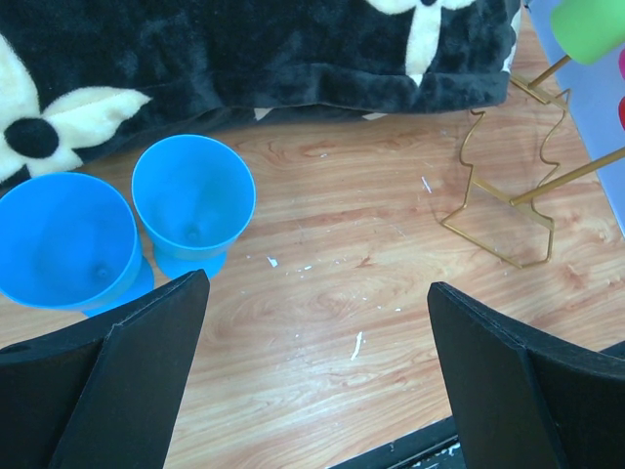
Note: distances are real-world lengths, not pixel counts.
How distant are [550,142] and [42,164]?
2.401 feet

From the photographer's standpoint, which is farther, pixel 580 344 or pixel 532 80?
pixel 532 80

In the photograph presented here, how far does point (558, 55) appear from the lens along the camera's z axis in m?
0.73

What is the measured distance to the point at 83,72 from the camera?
26.8 cm

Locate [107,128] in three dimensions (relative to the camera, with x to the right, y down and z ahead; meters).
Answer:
(-0.163, -0.085, 0.293)

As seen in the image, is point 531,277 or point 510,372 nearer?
point 510,372

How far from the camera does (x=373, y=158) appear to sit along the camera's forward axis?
0.53m

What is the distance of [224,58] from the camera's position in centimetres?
31.2

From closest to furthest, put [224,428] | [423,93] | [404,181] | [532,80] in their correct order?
[224,428], [423,93], [404,181], [532,80]

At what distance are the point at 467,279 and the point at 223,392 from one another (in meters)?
0.34

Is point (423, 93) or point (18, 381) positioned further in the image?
point (423, 93)

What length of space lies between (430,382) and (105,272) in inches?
14.74

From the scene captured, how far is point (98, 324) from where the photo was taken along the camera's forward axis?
90 mm

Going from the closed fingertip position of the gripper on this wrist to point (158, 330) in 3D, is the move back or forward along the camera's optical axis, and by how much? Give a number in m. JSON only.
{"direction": "back", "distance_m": 0.044}

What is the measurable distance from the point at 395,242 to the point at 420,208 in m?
0.07

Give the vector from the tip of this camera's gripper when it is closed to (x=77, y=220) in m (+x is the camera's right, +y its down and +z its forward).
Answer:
(-0.181, -0.032, 0.136)

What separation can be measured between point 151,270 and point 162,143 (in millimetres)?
173

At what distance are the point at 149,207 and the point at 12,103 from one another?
0.11 m

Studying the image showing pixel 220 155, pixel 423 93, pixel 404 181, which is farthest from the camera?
pixel 404 181

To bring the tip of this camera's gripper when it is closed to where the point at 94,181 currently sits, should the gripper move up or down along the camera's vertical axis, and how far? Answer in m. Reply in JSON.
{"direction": "up", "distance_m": 0.055}

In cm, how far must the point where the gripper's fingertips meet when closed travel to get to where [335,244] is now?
32.1

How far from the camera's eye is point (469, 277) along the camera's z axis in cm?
52.3

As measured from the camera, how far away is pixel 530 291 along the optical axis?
553mm

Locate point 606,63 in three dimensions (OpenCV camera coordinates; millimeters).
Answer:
(543, -327, 709)

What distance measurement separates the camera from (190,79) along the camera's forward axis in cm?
31.4

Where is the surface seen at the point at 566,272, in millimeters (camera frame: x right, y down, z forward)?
(388, 53, 589)

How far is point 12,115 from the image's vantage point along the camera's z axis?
0.26m
